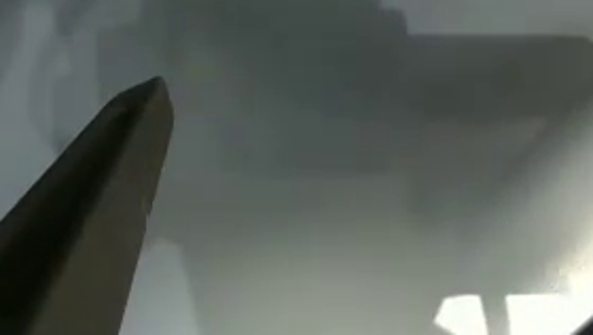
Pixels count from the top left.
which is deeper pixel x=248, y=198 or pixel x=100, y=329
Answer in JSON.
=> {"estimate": "pixel x=248, y=198"}
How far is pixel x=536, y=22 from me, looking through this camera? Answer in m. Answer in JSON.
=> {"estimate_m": 0.140}
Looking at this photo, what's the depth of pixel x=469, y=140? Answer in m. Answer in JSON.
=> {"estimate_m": 0.147}
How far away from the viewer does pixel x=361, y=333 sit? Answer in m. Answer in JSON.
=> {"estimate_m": 0.158}
